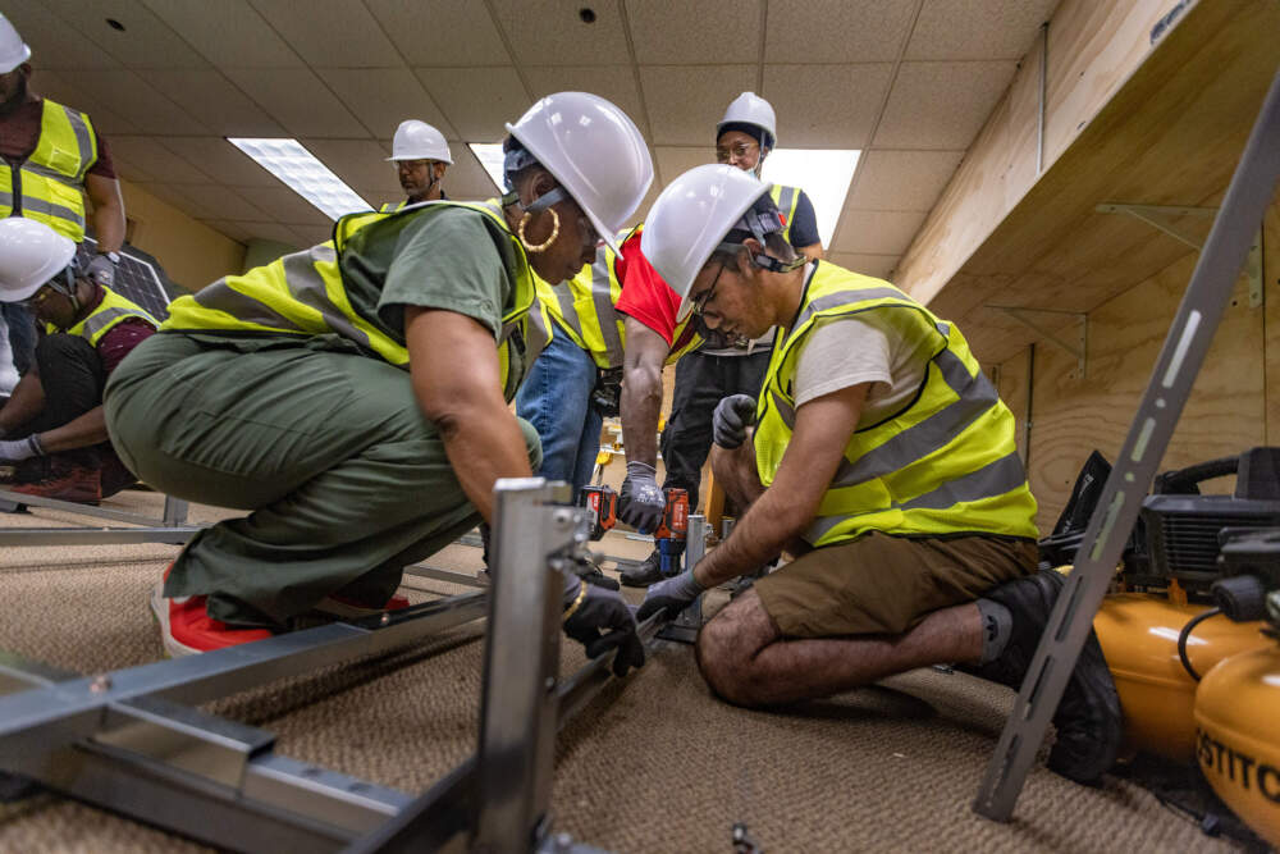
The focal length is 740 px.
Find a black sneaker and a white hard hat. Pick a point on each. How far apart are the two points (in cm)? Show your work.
Black sneaker: pixel (1083, 690), depth ≈ 95.5 cm
White hard hat: pixel (589, 155), depth ≈ 115.8 cm
Difference across the image ≈ 100.3 cm
Depth difference = 115.8 - 95.5 = 20.3 cm
Total distance = sqrt(difference across the image^2 + depth difference^2) = sqrt(100.3^2 + 20.3^2) = 102.3 cm
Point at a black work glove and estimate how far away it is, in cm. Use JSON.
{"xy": [602, 622], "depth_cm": 99.8}
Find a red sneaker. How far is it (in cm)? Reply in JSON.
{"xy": [195, 625], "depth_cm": 93.9}
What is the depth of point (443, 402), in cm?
85.7
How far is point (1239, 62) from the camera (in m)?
1.117
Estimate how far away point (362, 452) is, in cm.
96.6
